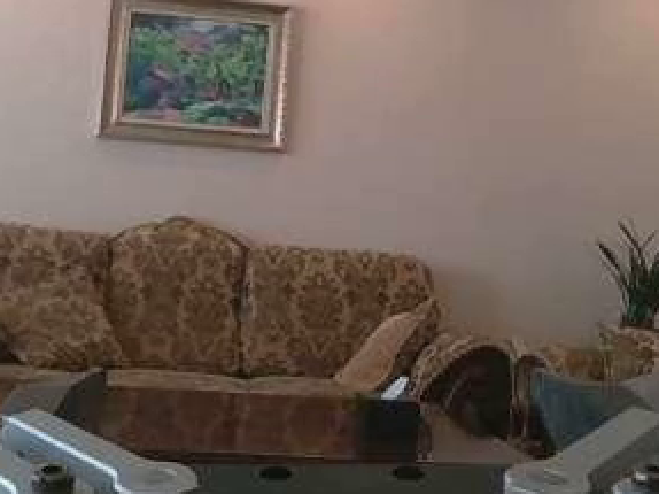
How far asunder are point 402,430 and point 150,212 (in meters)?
2.081

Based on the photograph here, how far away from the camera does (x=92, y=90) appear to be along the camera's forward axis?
3747 millimetres

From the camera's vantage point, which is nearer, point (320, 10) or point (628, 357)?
point (628, 357)

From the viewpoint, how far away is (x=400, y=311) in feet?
11.762

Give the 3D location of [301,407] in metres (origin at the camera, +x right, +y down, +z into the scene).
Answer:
(-0.075, 0.414, 2.363)

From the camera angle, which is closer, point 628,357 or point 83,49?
point 628,357

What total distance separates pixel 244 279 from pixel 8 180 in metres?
1.092

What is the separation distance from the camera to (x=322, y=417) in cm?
225.7

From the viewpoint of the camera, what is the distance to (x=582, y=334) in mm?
4049

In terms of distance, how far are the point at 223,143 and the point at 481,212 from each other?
116.7 centimetres

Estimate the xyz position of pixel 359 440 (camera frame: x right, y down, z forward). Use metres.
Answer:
(0.061, 0.413, 1.974)

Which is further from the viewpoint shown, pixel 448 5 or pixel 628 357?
pixel 448 5

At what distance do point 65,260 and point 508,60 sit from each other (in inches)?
83.40

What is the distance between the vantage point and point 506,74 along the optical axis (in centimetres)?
403.4

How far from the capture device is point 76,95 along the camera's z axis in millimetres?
3736

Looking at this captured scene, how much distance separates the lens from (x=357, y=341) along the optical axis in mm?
3527

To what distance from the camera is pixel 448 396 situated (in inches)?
119.03

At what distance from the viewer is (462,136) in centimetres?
399.7

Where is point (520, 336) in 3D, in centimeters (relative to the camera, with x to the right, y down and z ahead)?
(78.4, 36.7, 381.9)

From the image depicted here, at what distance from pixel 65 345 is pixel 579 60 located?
2.566m

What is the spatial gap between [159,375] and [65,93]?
1322mm
